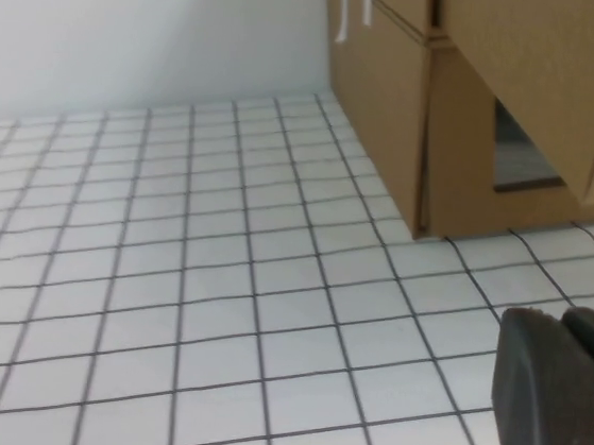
(1) Tell me which of the plain white wall at x=126, y=21 and the box at x=477, y=97 is more distant from the lens.
Solution: The plain white wall.
(2) Tell me which of point x=13, y=308 and point x=24, y=233 is more distant from the lens.
Solution: Point x=24, y=233.
(3) Tell me which of point x=574, y=157 and point x=324, y=352 is more distant from the lens.
Solution: Point x=324, y=352.
